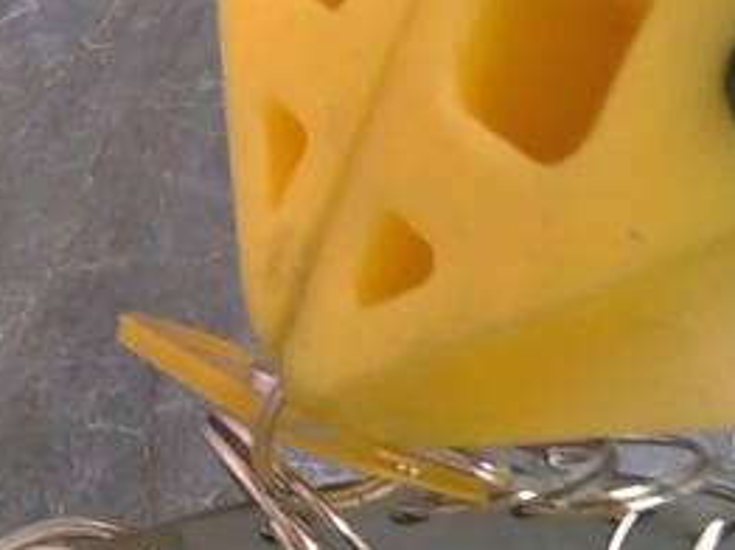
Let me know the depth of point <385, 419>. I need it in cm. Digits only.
7.1
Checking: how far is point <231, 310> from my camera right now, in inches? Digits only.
10.3
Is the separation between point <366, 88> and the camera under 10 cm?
Yes.
